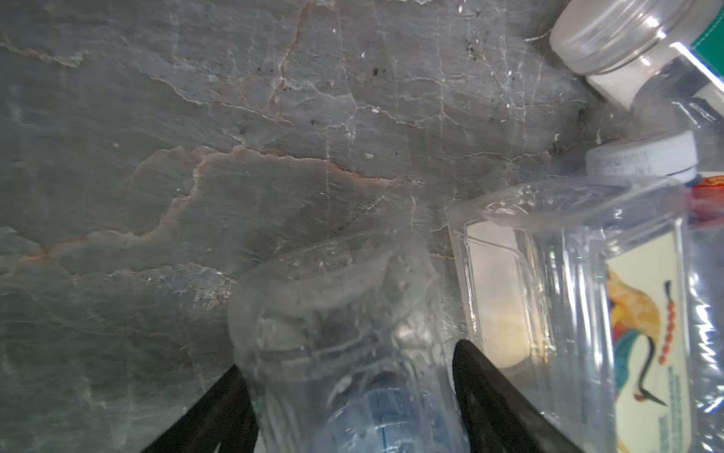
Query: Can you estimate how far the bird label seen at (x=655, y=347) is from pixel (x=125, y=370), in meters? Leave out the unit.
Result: 0.181
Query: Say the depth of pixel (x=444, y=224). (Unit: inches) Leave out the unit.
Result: 4.9
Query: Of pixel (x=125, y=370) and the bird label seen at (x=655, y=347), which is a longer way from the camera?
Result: pixel (x=125, y=370)
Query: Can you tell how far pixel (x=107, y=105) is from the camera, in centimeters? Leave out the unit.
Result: 9.2
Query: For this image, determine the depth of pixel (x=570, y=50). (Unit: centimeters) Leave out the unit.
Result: 10.7
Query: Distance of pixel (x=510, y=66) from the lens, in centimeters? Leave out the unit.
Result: 12.5
